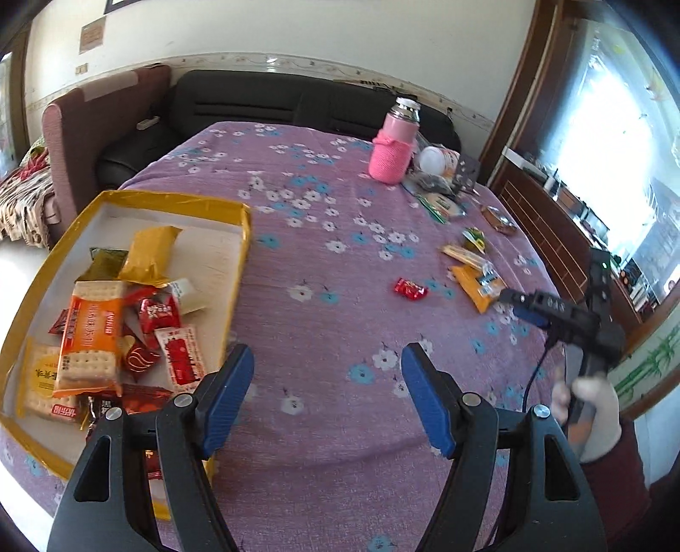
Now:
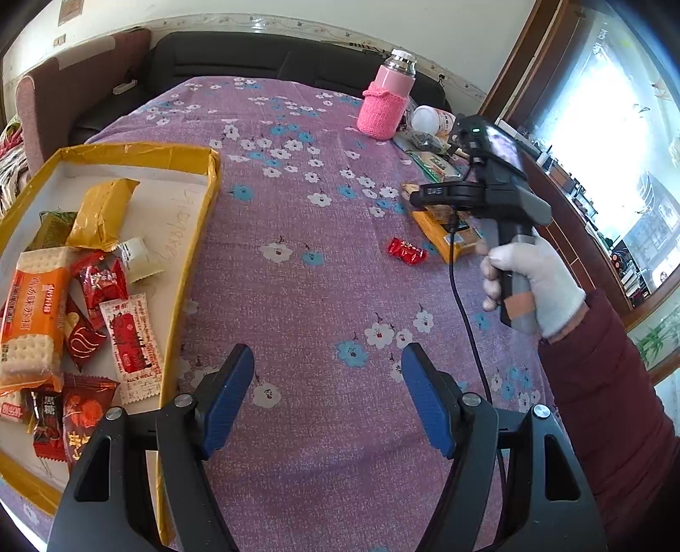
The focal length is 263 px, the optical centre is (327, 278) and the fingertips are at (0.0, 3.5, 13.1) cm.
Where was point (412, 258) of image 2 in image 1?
[415, 295]
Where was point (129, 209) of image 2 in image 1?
[173, 252]
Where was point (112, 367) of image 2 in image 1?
[166, 380]
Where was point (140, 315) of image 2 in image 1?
[191, 340]
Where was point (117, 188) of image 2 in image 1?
[164, 234]
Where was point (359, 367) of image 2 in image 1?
[367, 385]
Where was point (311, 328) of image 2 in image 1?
[328, 353]
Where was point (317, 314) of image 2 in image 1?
[333, 342]
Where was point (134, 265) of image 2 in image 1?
[185, 301]
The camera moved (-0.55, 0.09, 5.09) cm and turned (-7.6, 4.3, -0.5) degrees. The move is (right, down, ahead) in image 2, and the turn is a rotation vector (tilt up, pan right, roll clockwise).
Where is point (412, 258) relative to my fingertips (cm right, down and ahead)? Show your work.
Same point in image 1: (415, 295)
Lens distortion: small
With the camera's turn undone = (415, 295) rotated by (7.6, -4.3, 0.5) degrees = (394, 261)
Shift in x = 394 - 412 = -18 px
Pixels from centre = 394 - 327 = 67 px
Depth = (focal length × move right - pixels from centre × move ahead) / shift = (263 × (-0.55) - 67 × 5.09) / (-18) = (-144.65 - 341.03) / (-18) = -485.68 / (-18) = 27.0 cm
Right of the camera ≈ 9.1 cm
Down from the camera ≈ -2.1 cm
From the fingertips = (right, down, depth) - fingertips = (9.1, -2.1, 27.0) - (0.0, 3.5, 13.1) = (9.1, -5.6, 13.9) cm
Would the fingertips close on that exact spot? no
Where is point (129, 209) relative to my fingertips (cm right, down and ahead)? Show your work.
Same point in image 1: (173, 252)
Lens distortion: too large to triangulate
Estimated depth ≈ 19.4 cm
Right of the camera ≈ -19.1 cm
Down from the camera ≈ -6.7 cm
From the fingertips = (right, down, depth) - fingertips = (-19.1, -6.7, 19.4) - (0.0, 3.5, 13.1) = (-19.1, -10.2, 6.3) cm
Would the fingertips close on that exact spot? no
